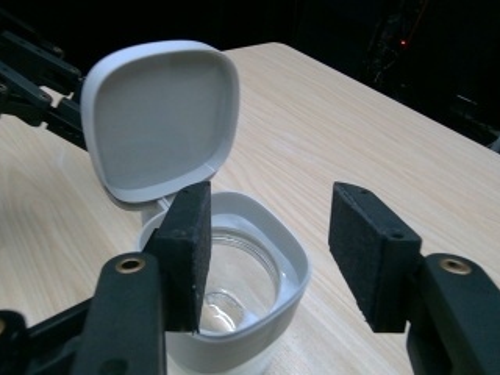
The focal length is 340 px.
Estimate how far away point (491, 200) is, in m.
0.389
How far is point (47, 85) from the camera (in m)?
0.234
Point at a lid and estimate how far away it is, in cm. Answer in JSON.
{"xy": [160, 96], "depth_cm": 15.3}
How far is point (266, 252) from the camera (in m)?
0.186
